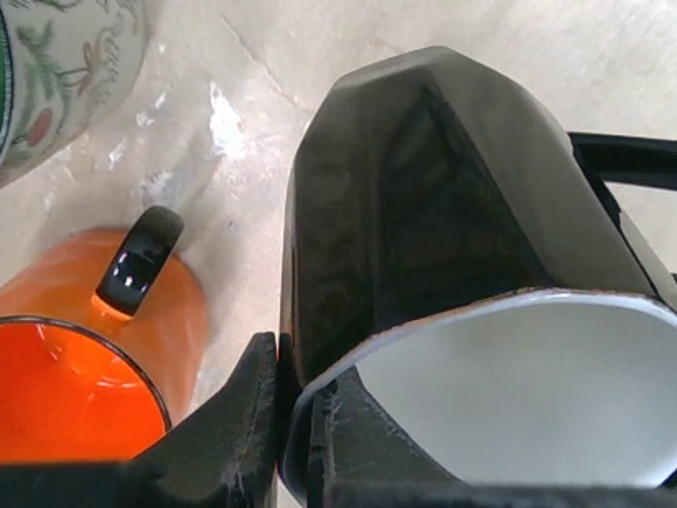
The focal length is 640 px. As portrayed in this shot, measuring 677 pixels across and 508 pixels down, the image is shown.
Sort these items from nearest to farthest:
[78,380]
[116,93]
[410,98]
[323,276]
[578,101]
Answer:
[323,276], [410,98], [116,93], [578,101], [78,380]

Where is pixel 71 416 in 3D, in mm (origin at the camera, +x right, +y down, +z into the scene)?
(-116, 70, 278)

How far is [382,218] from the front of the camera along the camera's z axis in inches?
4.72

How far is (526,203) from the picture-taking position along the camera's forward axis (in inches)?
4.49

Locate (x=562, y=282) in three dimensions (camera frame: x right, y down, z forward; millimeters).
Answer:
(35, 4, 99)

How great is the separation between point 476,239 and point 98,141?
0.664 feet

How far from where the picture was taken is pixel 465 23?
24.4 centimetres

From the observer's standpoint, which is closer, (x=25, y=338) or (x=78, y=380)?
(x=25, y=338)

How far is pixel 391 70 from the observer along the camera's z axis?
0.157 metres

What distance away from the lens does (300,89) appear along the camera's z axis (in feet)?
0.835

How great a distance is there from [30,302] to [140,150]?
3.29 inches

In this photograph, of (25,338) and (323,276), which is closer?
(323,276)

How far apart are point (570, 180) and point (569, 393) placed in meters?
0.055

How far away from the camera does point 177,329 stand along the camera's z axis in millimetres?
244

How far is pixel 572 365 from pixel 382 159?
2.63 inches

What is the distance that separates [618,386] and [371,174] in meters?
0.072

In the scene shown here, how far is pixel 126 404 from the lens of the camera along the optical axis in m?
0.289

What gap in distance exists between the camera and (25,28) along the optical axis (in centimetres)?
14.9

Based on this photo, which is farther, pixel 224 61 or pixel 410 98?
pixel 224 61

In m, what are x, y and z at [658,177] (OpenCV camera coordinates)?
(0.071, -0.017, 0.140)

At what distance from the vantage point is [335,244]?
123 mm

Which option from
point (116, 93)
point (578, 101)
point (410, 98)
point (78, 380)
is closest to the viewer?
point (410, 98)

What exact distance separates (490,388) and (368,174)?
0.066 metres
